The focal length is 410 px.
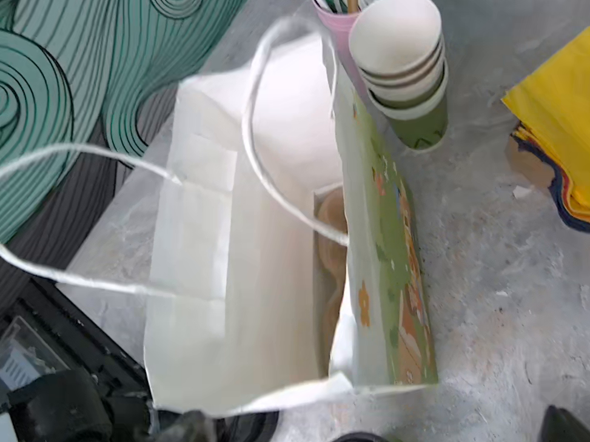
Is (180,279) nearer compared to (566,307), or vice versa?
(180,279)

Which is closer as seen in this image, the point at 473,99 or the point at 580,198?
the point at 580,198

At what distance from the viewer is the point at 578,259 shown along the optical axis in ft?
1.264

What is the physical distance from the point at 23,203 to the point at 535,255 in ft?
2.324

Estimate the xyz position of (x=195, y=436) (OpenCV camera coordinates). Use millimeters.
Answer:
(-19, 41, 92)

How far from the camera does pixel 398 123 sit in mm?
439

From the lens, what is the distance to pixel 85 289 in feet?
2.167

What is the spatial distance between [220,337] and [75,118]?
518 mm

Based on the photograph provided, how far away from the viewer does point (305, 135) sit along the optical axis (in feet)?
1.194

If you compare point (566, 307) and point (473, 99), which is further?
point (473, 99)

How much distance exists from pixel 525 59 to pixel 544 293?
282mm

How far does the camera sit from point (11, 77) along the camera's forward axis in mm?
601

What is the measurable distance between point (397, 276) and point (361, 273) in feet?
0.371

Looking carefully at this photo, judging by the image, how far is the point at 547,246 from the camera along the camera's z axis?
15.83 inches

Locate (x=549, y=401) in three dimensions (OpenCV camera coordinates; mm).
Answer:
(245, 162, 363)

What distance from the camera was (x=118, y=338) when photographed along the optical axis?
0.607 meters

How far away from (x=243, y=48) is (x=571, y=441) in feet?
2.359

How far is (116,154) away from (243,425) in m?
0.475

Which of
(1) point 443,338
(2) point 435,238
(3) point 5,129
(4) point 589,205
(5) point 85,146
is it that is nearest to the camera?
(4) point 589,205

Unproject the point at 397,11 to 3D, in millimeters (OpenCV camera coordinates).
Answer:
(99, -188, 372)

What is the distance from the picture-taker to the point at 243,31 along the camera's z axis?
0.721 meters

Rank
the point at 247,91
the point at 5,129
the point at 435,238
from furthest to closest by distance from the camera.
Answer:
the point at 5,129 > the point at 435,238 > the point at 247,91

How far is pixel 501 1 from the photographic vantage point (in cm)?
51.7
